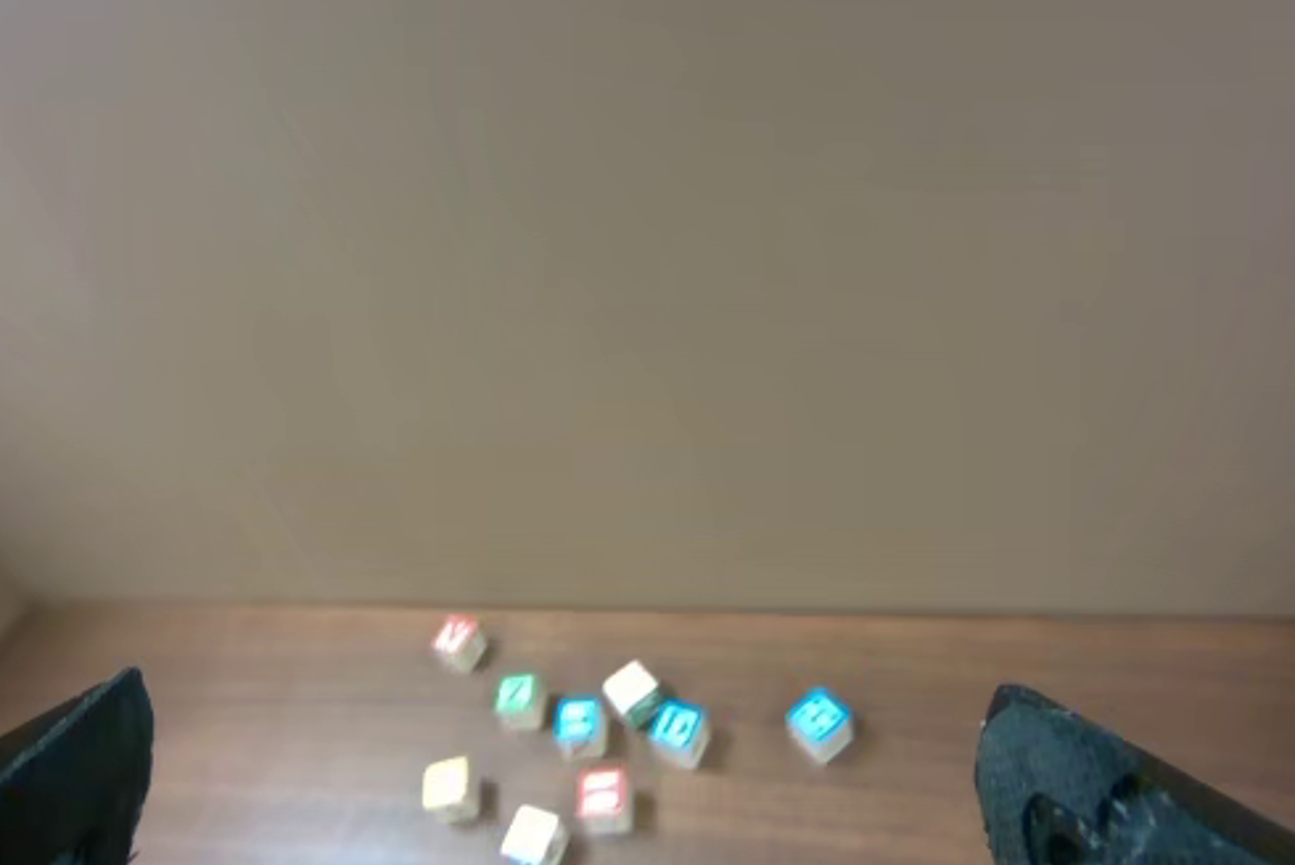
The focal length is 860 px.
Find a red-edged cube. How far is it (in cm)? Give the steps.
Location: (606, 784)
Edges: (605, 768), (605, 834)
Apparent size = 834 − 768 = 66 px
Physical size ≈ 4.2 cm
Depth = focal length × physical size ÷ apparent size = 860 × 4.2 ÷ 66 = 54.7 cm
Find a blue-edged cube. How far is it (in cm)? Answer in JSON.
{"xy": [823, 720], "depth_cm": 56.7}
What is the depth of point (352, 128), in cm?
47.5
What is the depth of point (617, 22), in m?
0.402
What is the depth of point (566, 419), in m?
0.591
